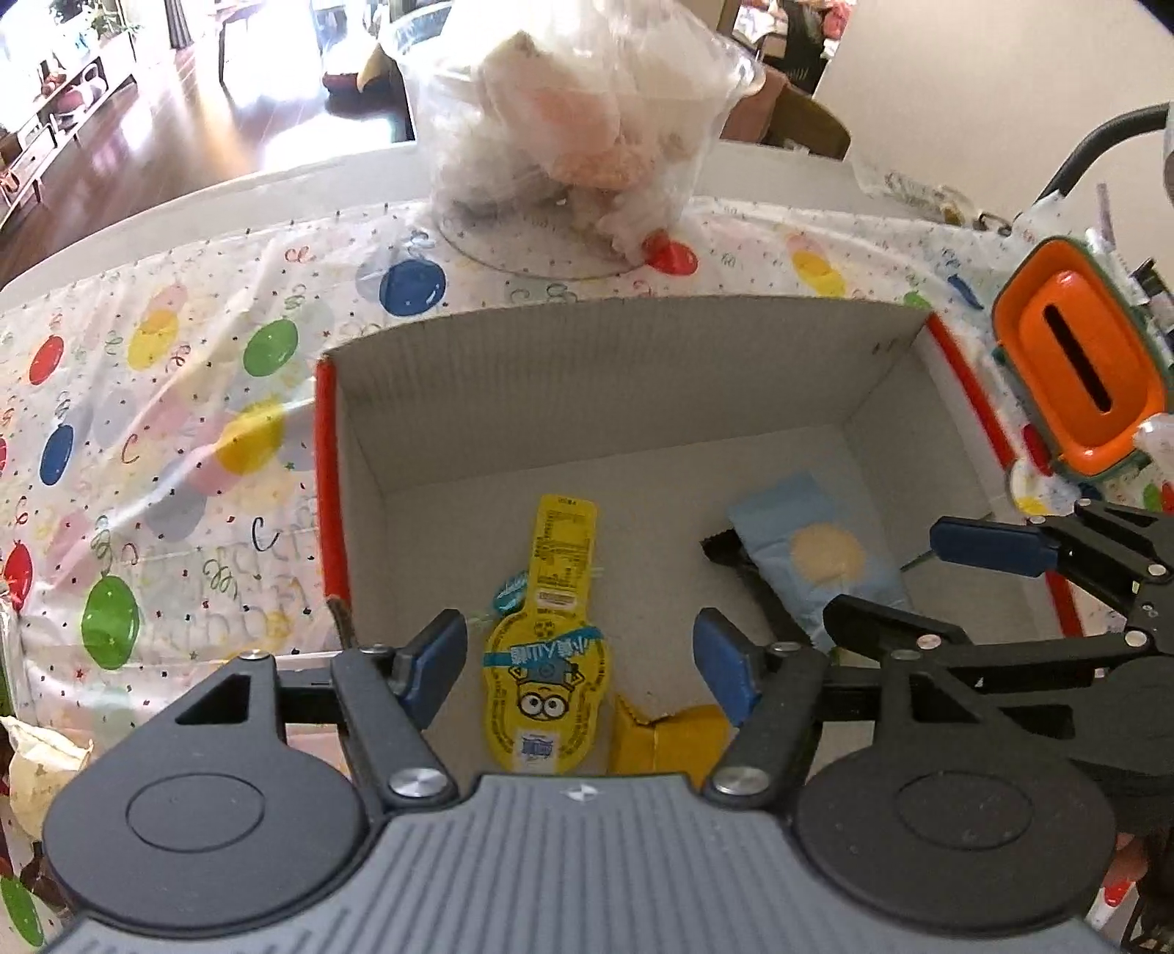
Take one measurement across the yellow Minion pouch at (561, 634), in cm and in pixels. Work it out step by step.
Actual size ≈ 4.8 cm
Endpoints: (489, 634), (602, 634)
Size in pixels = 602 - 489 = 113 px
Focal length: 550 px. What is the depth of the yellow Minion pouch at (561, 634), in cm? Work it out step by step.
Distance = focal length * actual size / size in pixels = 550 * 4.8 / 113 = 23.4 cm
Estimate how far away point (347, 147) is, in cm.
165.7
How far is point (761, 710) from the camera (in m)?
0.077
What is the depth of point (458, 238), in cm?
34.9
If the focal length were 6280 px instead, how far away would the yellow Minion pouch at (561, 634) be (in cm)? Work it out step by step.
Distance = focal length * actual size / size in pixels = 6280 * 4.8 / 113 = 266.8 cm
